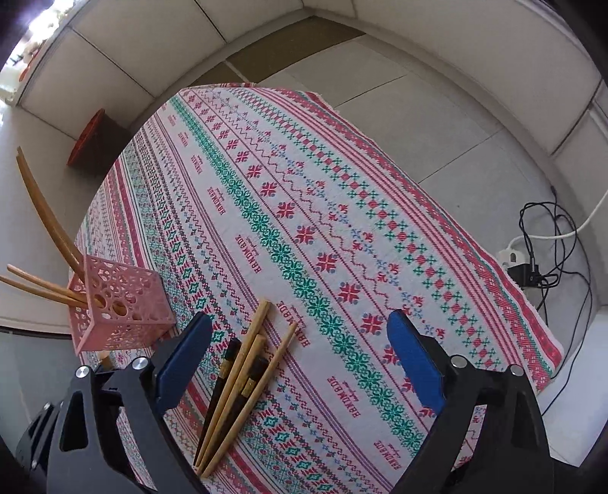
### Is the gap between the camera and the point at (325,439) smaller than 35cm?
yep

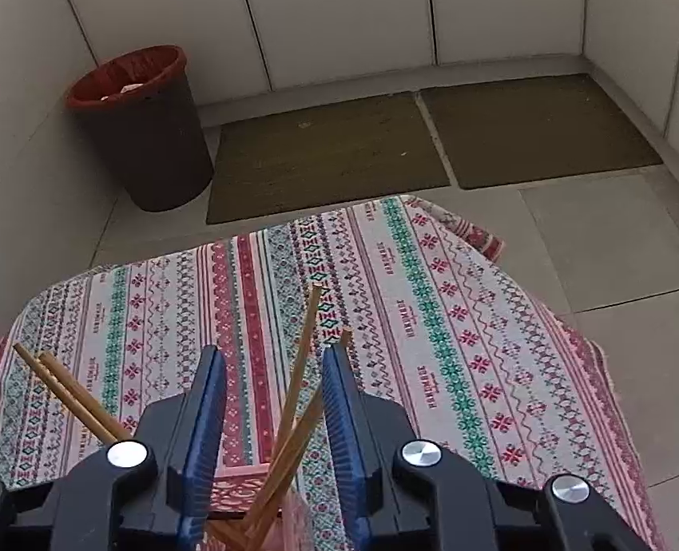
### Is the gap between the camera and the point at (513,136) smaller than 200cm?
yep

